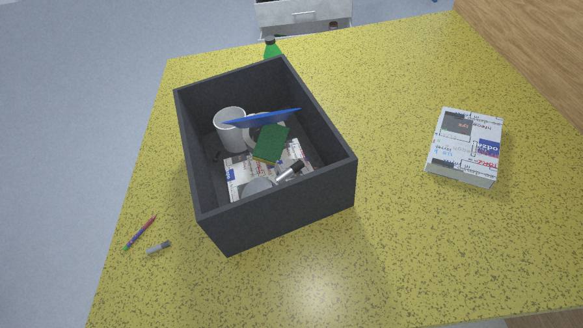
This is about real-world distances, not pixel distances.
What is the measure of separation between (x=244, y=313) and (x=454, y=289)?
38.6 cm

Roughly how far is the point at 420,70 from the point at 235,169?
2.163 feet

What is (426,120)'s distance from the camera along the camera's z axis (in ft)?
2.55

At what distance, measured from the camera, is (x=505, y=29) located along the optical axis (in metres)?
0.87

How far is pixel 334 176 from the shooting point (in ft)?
1.73

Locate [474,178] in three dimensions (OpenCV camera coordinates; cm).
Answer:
(40.2, 3.2, 62.9)

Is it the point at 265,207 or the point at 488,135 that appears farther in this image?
the point at 488,135

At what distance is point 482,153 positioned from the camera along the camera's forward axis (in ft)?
2.13

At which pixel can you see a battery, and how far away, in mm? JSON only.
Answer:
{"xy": [158, 247], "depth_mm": 630}

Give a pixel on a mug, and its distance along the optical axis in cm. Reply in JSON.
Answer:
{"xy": [233, 134], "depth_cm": 73.3}

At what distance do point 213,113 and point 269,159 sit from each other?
26.5 centimetres

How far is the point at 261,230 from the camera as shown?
22.65 inches

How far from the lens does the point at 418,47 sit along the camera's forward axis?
987mm

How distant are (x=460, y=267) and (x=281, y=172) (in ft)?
1.26

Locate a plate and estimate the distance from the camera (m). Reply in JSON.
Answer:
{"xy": [261, 120], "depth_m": 0.554}

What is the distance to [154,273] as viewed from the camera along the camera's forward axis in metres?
0.61

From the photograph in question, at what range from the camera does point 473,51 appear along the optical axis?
93.6 cm

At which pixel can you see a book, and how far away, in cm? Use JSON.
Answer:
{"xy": [466, 147], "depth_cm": 66.6}

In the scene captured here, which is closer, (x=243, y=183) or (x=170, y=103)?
(x=243, y=183)

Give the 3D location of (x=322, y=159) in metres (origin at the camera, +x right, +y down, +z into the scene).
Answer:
(0.078, -0.012, 0.725)

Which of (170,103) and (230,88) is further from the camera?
(170,103)
